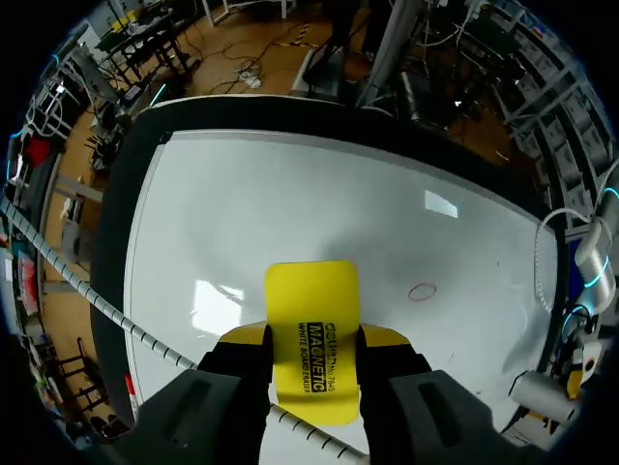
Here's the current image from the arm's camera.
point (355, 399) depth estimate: 0.085 metres
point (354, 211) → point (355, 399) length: 0.173 metres
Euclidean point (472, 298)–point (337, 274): 0.234 metres
